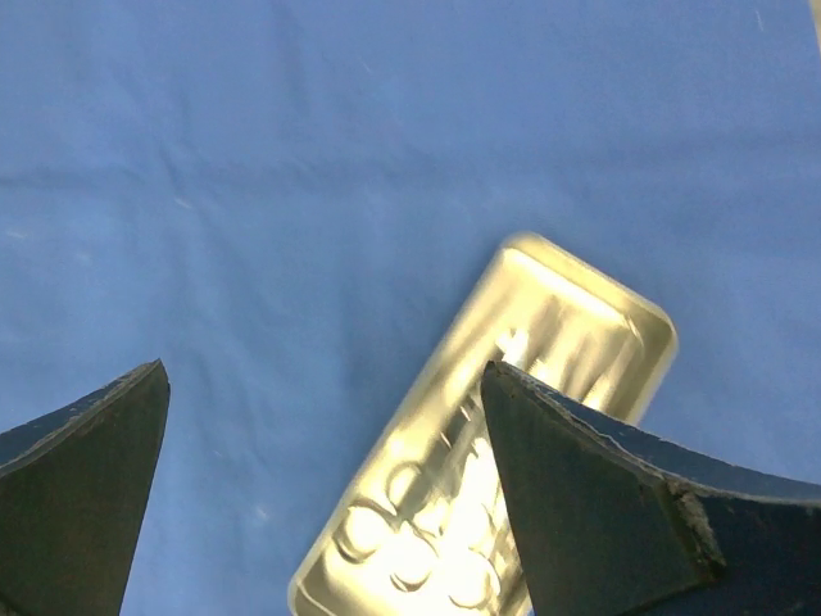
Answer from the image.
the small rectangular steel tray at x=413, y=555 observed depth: 0.257 metres.
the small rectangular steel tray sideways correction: Right by 0.041 metres.
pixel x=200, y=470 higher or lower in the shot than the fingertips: Lower.
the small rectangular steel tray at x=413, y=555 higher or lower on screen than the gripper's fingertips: Lower.
